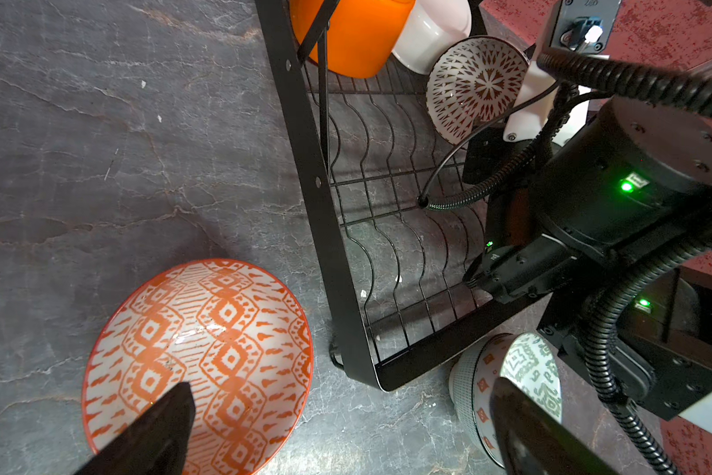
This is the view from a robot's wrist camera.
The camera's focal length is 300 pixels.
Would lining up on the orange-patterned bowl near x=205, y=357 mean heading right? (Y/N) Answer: N
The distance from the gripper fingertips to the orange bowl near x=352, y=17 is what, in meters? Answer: 0.274 meters
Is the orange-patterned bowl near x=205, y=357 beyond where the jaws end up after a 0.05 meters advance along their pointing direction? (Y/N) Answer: Y
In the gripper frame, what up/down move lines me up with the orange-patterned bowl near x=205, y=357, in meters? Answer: down by 0.082 meters
